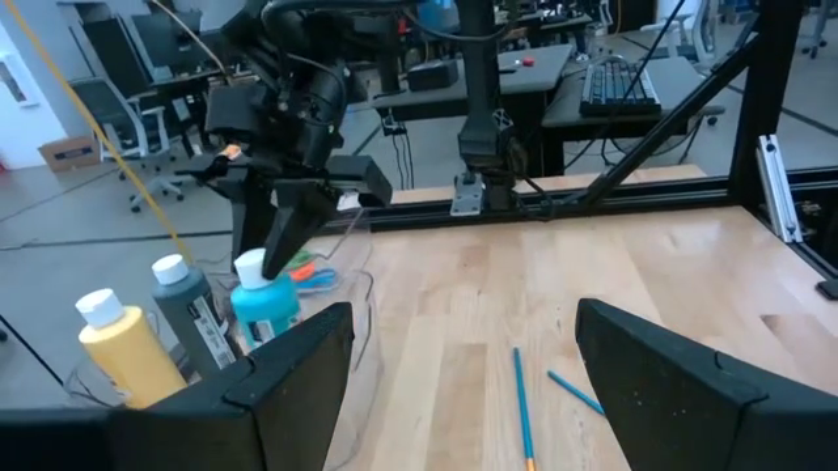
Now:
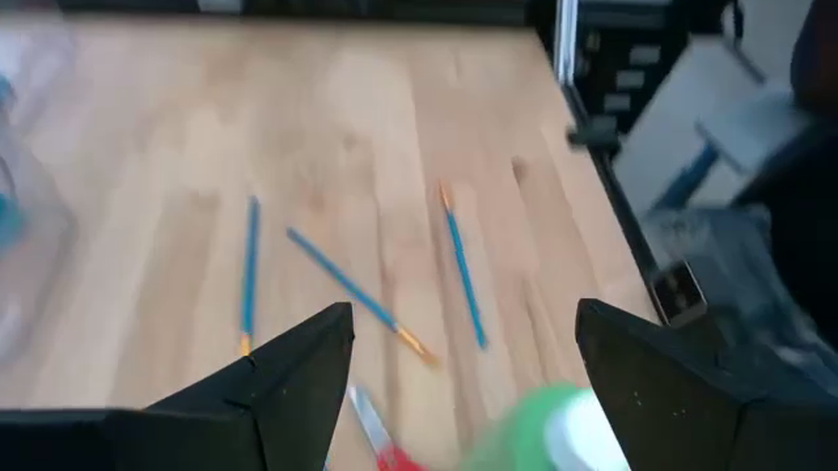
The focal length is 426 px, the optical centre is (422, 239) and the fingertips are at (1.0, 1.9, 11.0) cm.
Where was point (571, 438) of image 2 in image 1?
out of view
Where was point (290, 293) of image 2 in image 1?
[560, 424]
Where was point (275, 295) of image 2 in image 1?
[547, 425]
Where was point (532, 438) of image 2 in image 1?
out of view
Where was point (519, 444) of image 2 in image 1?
out of view
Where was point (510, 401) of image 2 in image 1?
out of view
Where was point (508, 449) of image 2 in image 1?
out of view
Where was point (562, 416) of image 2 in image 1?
out of view
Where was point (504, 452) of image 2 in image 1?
out of view
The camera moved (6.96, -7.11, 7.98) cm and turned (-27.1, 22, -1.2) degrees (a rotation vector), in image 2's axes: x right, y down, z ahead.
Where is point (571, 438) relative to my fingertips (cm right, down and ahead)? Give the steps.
Same point in image 1: out of view, so can't triangulate
Estimated depth ≈ 14.6 cm
Right of the camera = (x − centre x) × depth / focal length = (571 − 422) × 14.6 / 426 = 5.1 cm
Down from the camera = (y − centre y) × depth / focal length = (438 − 239) × 14.6 / 426 = 6.8 cm
Offset = (right, down, depth) − fingertips = (5.1, 6.8, 14.6) − (1.0, 1.9, 11.0) = (4.1, 4.9, 3.6) cm
Would the fingertips close on that exact spot? no
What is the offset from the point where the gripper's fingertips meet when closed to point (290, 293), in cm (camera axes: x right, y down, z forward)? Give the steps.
Same point in image 1: (560, 424)
Lens distortion: small
With the camera's turn undone = (560, 424) rotated by (27.1, -22, 1.2) degrees = (384, 208)
Parallax in x = 384 − 290 = 94 px
Pixels from centre = 384 − 422 = -38 px
Depth = (focal length × move right − pixels from centre × move ahead) / parallax = (426 × 6.96 − (-38) × 7.98) / 94 = (2964.96 − (-303.24)) / 94 = 3268.2 / 94 = 34.8 cm
Right of the camera = (x − centre x) × depth / focal length = (290 − 422) × 34.8 / 426 = -10.8 cm
Down from the camera = (y − centre y) × depth / focal length = (293 − 239) × 34.8 / 426 = 4.4 cm
Offset = (right, down, depth) − fingertips = (-10.8, 4.4, 34.8) − (1.0, 1.9, 11.0) = (-11.8, 2.5, 23.8) cm
Would the fingertips close on that exact spot? no
